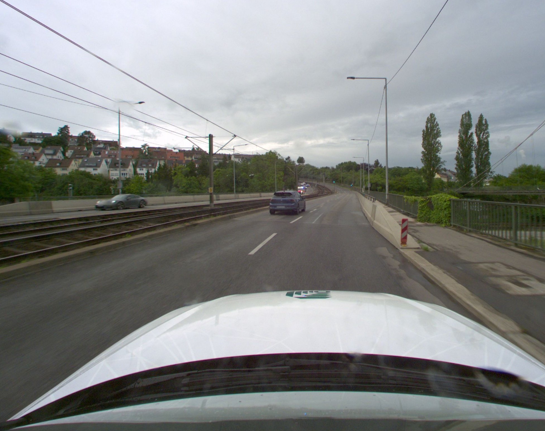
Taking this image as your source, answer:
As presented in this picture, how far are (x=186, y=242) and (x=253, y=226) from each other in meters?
3.46

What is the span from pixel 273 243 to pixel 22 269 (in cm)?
489

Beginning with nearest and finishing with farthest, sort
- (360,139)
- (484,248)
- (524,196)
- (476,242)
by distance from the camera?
(484,248), (476,242), (360,139), (524,196)

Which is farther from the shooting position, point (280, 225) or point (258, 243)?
point (280, 225)

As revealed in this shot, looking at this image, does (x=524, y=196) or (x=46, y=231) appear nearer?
(x=46, y=231)

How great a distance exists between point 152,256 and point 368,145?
48.6 metres

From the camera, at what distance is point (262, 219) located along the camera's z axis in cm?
1393

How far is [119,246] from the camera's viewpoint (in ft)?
24.3

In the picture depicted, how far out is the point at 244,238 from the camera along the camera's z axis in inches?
337

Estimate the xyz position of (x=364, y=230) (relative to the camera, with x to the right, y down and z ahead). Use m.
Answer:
(3.39, 0.53, 9.61)

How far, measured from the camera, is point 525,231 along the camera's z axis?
5.41 metres

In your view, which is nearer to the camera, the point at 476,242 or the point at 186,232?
the point at 476,242

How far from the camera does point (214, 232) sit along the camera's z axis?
9.75 metres

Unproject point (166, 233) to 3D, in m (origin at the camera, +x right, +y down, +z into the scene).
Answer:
(-3.32, 0.54, 9.32)

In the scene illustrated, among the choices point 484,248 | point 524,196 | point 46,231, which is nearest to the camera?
point 484,248

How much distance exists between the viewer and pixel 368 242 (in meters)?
7.46

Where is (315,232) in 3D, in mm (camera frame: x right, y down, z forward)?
(1573, 567, 9646)

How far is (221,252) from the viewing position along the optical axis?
22.3 ft

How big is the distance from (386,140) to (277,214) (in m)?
12.1

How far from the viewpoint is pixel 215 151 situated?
71.5 ft

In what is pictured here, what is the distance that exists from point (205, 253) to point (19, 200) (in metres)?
24.3

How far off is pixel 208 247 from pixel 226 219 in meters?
6.35

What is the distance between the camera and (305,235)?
29.2 feet
